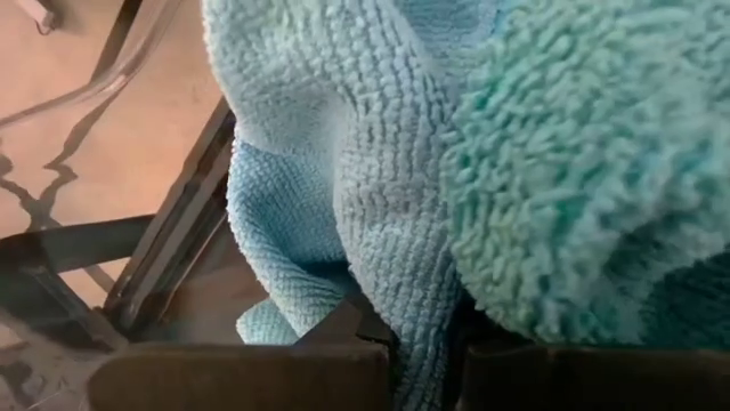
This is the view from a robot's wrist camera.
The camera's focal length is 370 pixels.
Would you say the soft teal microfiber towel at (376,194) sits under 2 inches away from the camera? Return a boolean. False
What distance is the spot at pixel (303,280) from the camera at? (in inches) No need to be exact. 4
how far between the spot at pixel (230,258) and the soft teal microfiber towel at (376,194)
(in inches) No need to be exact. 5
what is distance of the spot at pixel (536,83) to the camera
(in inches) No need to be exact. 2
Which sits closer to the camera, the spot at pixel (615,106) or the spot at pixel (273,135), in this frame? spot at pixel (615,106)
